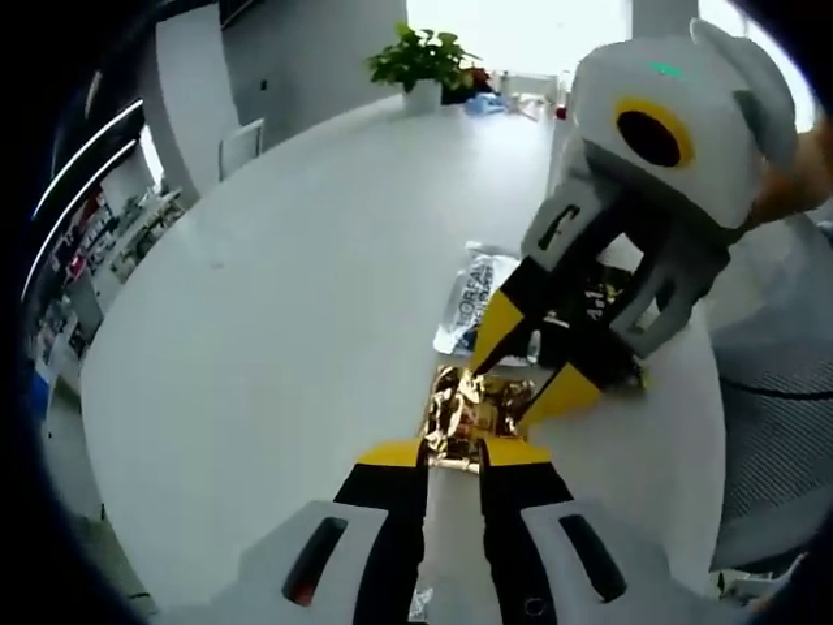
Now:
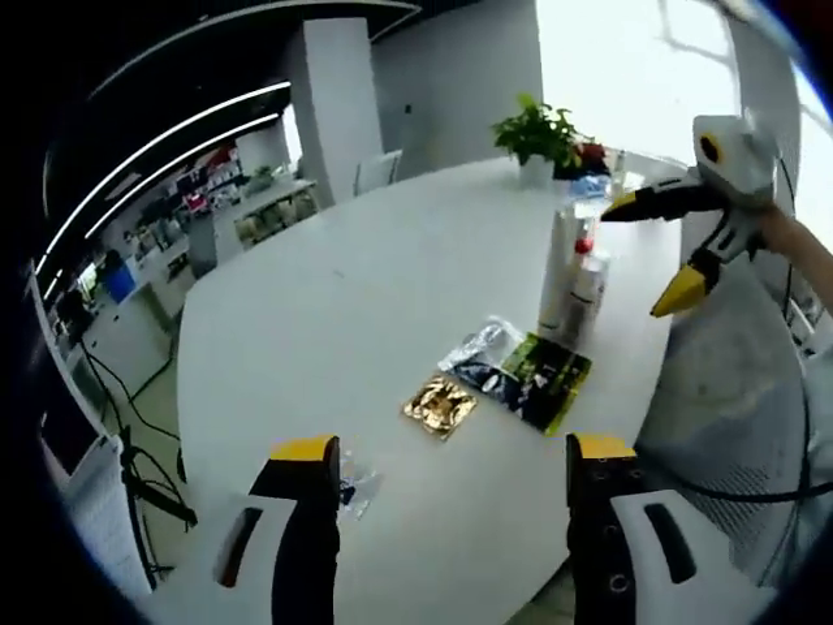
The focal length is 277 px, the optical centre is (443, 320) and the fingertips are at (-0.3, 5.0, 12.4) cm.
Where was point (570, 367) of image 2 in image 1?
[613, 287]
